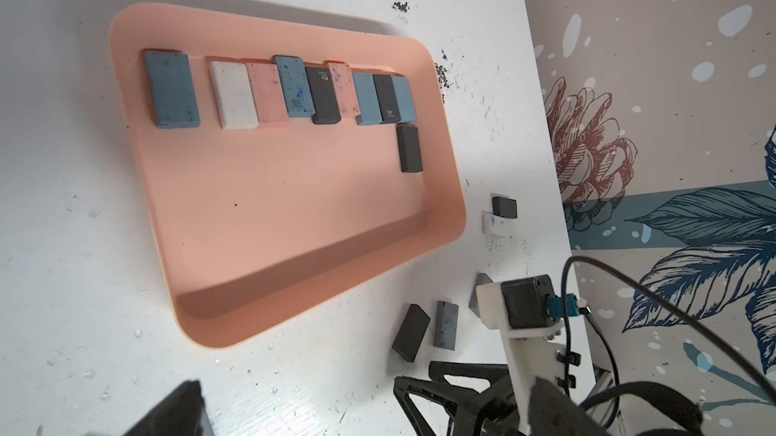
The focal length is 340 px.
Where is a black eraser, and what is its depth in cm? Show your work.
Location: (411, 332)
Opposite edges: (401, 356), (421, 309)
Size in the image = √((421 − 401)² + (356 − 309)²) = 51 px
Actual size ≈ 4.7 cm
Depth = focal length × actual size ÷ size in the image = 340 × 4.7 ÷ 51 = 31.3 cm
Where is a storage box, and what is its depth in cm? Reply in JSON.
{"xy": [281, 207], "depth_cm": 26.1}
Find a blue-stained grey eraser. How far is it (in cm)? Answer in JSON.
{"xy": [446, 332], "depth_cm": 35.6}
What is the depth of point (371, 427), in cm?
29.1
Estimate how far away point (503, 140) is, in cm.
48.9
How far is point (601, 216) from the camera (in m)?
0.603
